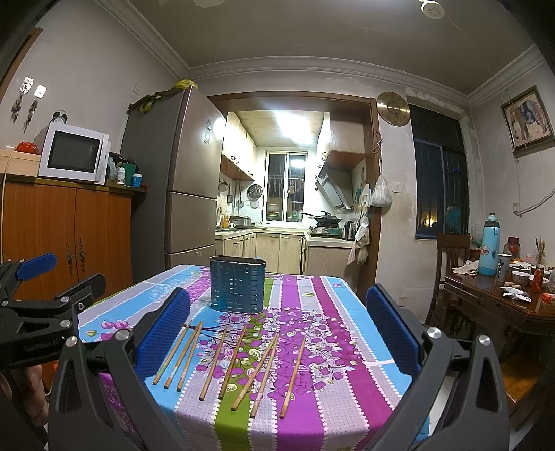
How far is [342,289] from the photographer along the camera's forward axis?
77.0cm

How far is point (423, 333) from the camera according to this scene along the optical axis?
0.065 m

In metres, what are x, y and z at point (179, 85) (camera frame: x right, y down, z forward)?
(-0.653, -0.947, 1.051)

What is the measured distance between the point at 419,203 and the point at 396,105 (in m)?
0.920

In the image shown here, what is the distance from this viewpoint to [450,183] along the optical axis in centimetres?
160.5

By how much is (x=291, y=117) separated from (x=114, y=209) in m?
2.417

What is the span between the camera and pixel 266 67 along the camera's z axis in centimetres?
159.2

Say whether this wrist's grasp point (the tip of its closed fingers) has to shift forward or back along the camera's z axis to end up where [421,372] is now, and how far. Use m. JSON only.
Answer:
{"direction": "back", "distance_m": 0.084}

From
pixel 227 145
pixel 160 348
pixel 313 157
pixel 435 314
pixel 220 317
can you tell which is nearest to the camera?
pixel 160 348

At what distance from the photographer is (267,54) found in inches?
59.43

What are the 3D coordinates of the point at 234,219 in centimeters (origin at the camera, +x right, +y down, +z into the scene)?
(-69.6, -15.4, 331.1)

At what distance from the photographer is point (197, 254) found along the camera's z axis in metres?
1.352

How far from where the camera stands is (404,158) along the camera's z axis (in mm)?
1545

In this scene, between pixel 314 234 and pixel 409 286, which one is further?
pixel 314 234

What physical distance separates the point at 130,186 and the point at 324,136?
2.086 m

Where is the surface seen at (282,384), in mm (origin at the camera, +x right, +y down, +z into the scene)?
(6, 246, 273)

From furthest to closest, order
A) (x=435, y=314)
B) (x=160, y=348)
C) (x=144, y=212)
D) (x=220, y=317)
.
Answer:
(x=435, y=314)
(x=144, y=212)
(x=220, y=317)
(x=160, y=348)

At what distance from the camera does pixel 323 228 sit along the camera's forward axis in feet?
8.077

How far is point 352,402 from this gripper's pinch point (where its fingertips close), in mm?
262

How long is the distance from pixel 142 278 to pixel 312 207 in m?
3.170

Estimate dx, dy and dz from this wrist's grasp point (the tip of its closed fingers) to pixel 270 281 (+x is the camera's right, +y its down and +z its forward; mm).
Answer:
(-32, 172, 702)

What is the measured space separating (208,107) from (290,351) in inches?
59.23

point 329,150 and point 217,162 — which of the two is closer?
point 217,162

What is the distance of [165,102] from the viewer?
1071 millimetres

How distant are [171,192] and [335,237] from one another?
1.824 m

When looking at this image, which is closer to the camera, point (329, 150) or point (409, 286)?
point (409, 286)

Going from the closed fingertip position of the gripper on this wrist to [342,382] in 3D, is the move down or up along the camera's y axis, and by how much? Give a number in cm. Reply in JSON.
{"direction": "down", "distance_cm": 21.5}
